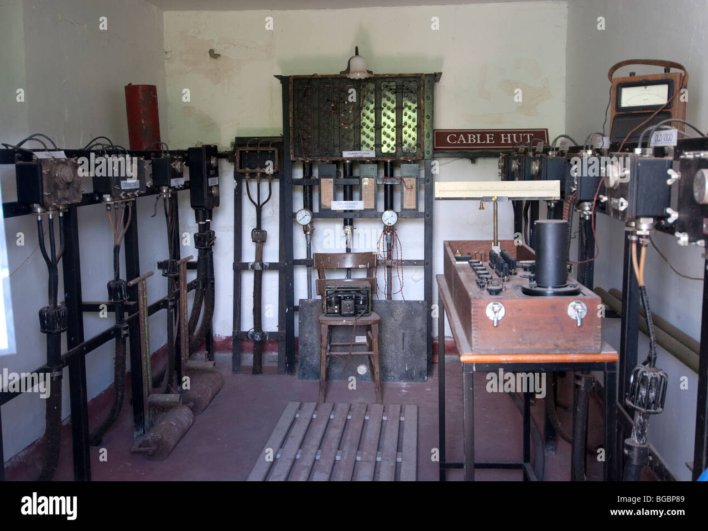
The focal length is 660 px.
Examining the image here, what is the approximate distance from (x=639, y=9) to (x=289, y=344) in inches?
116

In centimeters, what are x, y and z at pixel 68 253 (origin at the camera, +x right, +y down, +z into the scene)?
(-123, -5, 284)

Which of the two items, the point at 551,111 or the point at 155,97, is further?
the point at 551,111

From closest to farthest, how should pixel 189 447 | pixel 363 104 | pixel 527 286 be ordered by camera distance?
1. pixel 527 286
2. pixel 189 447
3. pixel 363 104

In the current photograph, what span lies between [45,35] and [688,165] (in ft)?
9.85

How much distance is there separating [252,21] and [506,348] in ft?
11.7

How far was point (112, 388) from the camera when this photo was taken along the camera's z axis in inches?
158

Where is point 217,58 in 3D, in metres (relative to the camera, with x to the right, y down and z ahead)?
(-0.99, -1.49, 4.74)

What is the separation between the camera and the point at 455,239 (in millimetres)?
4802

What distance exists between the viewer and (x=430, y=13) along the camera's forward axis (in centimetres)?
457

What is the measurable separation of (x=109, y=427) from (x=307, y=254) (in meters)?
1.72

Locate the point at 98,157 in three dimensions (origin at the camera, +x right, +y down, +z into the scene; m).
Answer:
(-1.15, -0.49, 2.96)

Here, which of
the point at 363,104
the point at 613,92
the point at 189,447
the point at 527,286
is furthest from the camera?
the point at 363,104

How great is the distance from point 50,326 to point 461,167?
3.00 metres

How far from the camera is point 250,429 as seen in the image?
12.2ft

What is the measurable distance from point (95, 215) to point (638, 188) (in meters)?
2.98

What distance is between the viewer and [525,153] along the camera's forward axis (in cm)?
377

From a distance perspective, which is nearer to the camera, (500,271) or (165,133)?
(500,271)

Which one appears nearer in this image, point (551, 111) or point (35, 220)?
point (35, 220)

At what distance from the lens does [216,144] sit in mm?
4721

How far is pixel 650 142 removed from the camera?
2.08 m

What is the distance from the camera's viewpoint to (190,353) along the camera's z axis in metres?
4.36

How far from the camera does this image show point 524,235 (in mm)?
4260
